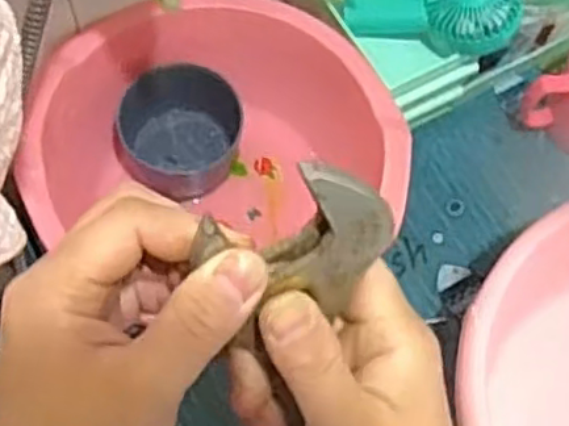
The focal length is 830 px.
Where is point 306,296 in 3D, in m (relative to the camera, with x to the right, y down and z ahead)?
(0.007, 0.026, 0.270)

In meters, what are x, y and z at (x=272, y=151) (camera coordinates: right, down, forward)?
(-0.011, -0.055, 0.738)

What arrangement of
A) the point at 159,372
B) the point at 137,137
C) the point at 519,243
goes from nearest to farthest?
the point at 159,372
the point at 519,243
the point at 137,137

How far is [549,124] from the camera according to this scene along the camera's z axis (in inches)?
29.43

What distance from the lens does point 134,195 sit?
27.0 centimetres

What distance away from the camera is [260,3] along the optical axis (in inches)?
26.52

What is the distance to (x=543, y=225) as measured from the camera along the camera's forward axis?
61.5 centimetres

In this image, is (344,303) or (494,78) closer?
(344,303)

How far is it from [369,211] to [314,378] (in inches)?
2.20

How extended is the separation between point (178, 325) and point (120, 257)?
0.097ft

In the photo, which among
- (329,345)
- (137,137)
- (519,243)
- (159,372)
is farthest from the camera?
(137,137)

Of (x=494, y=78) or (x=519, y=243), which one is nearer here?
(x=519, y=243)

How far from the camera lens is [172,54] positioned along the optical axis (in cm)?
68.8

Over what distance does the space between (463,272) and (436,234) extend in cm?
4.0

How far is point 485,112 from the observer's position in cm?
78.1

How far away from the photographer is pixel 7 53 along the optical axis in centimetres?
38.9

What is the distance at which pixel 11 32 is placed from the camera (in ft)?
1.268

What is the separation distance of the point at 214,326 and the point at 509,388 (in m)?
0.510

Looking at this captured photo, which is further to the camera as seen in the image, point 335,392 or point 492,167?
point 492,167

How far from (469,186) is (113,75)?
331 mm

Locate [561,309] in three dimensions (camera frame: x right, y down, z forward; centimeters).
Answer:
(23.2, 8.0, 71.5)

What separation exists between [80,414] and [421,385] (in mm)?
112

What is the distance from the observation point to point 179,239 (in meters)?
0.264
